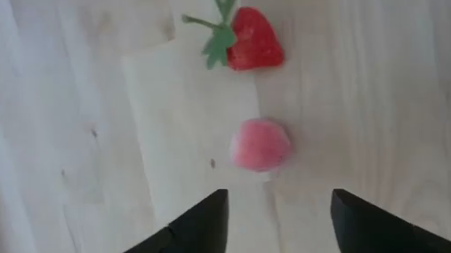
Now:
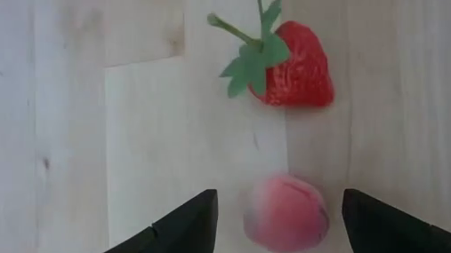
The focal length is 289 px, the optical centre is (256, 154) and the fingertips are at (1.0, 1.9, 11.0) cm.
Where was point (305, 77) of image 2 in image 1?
[255, 49]
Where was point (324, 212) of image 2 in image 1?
[285, 142]
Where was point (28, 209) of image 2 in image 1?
[88, 168]
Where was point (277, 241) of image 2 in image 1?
[253, 164]
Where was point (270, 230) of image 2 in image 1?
[249, 158]
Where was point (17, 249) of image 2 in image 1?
[87, 198]
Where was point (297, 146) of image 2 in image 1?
[265, 96]
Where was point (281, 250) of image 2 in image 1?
[257, 170]
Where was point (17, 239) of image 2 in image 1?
[85, 190]
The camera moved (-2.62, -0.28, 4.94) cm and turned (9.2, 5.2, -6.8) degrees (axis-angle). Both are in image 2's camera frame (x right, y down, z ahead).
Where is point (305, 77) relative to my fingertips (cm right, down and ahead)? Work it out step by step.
In image 1: (255, 49)
Lens distortion: small
Without the rotation = (255, 49) rotated by (-9.2, -5.2, 6.8) degrees = (239, 98)
Shift in x = 239 − 305 = -66 px
Pixels from centre = 239 − 256 = -17 px
Depth = (focal length × move right − pixels from centre × move ahead) ÷ shift = (289 × (-2.62) − (-17) × 4.94) ÷ (-66) = (-757.18 − (-83.98)) ÷ (-66) = -673.2 ÷ (-66) = 10.2 cm
Right of the camera = (x − centre x) × depth ÷ focal length = (305 − 256) × 10.2 ÷ 289 = 1.7 cm
Down from the camera = (y − centre y) × depth ÷ focal length = (77 − 154) × 10.2 ÷ 289 = -2.7 cm
From the fingertips = (right, down, depth) − fingertips = (1.7, -2.7, 10.2) − (1.0, 1.9, 11.0) = (0.7, -4.6, -0.8) cm
Between the fingers? no
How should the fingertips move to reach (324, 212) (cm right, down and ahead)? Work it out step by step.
In image 1: (285, 142)
Lens distortion: small
Without the rotation = (285, 142) rotated by (-9.2, -5.2, 6.8) degrees = (257, 190)
Shift in x = 257 − 324 = -67 px
Pixels from centre = 257 − 256 = 1 px
Depth = (focal length × move right − pixels from centre × move ahead) ÷ shift = (289 × (-2.62) − 1 × 4.94) ÷ (-67) = (-757.18 − 4.94) ÷ (-67) = -762.12 ÷ (-67) = 11.4 cm
Right of the camera = (x − centre x) × depth ÷ focal length = (324 − 256) × 11.4 ÷ 289 = 2.7 cm
Down from the camera = (y − centre y) × depth ÷ focal length = (212 − 154) × 11.4 ÷ 289 = 2.3 cm
From the fingertips = (right, down, depth) − fingertips = (2.7, 2.3, 11.4) − (1.0, 1.9, 11.0) = (1.7, 0.4, 0.4) cm
Between the fingers? yes
